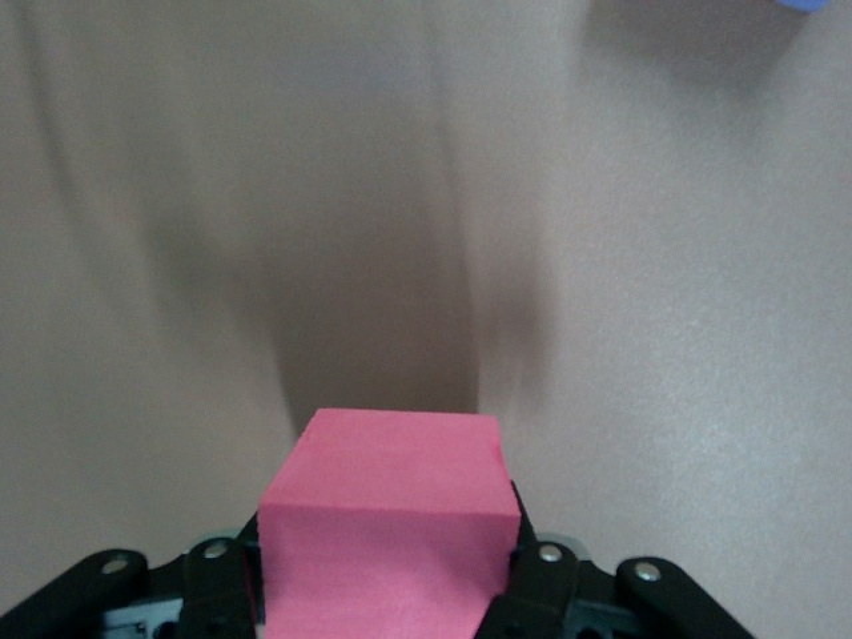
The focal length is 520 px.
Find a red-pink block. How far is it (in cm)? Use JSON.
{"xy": [389, 518], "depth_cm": 11.4}
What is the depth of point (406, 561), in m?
0.116
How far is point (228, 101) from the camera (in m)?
0.185
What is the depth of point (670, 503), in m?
0.184
